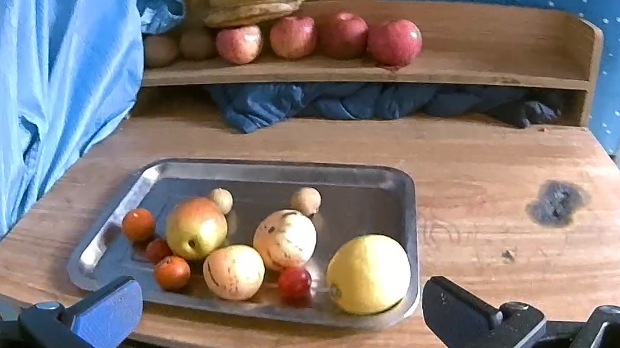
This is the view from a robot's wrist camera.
<question>If this photo were flipped vertically, which side of the small red fruit at (295, 281) would the yellow-red apple appear on, right or left?
(A) left
(B) right</question>
<answer>A</answer>
<question>Were the wrist camera rolled upside down about its lens axis, would the small red fruit at (295, 281) show up to the left or right of the yellow-red apple?
(A) left
(B) right</question>
<answer>A</answer>
